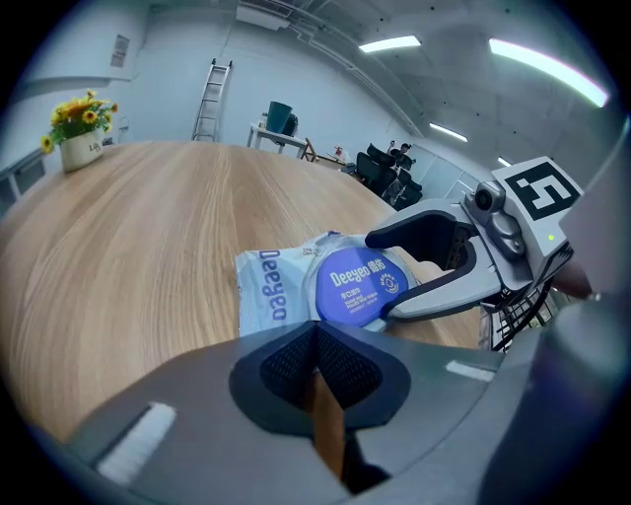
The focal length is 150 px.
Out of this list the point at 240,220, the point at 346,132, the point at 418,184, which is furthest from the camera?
the point at 346,132

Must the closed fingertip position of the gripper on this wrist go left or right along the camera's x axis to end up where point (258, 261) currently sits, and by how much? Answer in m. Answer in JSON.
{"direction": "left", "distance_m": 0.051}

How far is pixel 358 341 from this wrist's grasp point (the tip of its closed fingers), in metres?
0.04

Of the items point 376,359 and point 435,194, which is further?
point 435,194

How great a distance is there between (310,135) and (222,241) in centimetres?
423.5

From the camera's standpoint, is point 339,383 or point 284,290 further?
point 284,290

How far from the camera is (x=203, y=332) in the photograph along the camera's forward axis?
0.08 metres

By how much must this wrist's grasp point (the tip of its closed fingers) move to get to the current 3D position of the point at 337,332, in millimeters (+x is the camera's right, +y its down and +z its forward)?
(6, -2, -28)

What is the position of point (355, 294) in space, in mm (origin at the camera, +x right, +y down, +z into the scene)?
(34, 39, 117)

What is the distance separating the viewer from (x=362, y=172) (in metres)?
1.60

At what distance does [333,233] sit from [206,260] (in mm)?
129

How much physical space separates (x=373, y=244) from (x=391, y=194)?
2.34 metres

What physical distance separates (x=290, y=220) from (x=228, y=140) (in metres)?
3.84

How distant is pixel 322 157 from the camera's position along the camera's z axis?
1.43m

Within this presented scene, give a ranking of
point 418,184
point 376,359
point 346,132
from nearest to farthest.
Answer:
point 376,359
point 418,184
point 346,132

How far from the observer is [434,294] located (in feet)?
0.28

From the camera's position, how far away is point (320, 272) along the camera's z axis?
12.3cm

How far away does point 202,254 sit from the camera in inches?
4.57

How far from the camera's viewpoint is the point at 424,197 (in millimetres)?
4350

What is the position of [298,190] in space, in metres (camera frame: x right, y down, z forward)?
(-0.033, -0.119, 0.299)

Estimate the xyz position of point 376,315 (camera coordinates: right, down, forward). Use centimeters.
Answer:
(5.2, 5.6, 11.2)

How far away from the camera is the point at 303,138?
326.4 centimetres

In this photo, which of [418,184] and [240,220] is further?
[418,184]

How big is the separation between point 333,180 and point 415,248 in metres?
0.41

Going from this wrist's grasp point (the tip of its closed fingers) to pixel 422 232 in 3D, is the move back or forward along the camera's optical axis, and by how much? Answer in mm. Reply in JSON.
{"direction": "forward", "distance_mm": 31}

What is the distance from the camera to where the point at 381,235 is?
0.15 m

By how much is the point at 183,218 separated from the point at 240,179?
149mm
